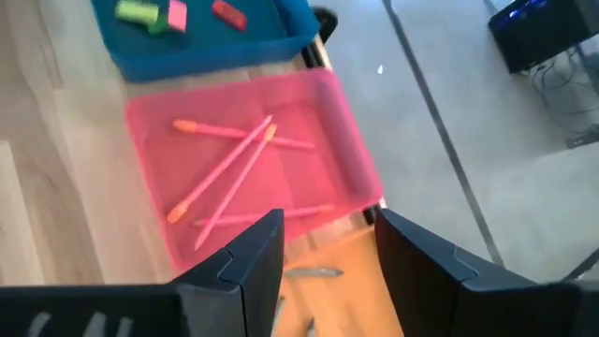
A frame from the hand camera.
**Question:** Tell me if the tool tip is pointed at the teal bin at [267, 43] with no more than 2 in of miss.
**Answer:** no

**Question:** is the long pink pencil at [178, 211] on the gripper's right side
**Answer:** no

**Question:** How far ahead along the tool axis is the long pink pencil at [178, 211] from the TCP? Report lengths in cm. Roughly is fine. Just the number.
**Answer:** 20

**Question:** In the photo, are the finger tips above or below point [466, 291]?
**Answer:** above

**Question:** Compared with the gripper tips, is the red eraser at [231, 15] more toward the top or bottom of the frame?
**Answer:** top

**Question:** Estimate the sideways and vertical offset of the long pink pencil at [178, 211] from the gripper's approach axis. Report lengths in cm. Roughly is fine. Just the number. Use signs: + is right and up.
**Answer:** (-15, -11)

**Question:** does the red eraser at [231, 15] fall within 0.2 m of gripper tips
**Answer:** no

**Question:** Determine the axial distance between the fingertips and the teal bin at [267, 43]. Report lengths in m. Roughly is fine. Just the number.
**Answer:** 0.32

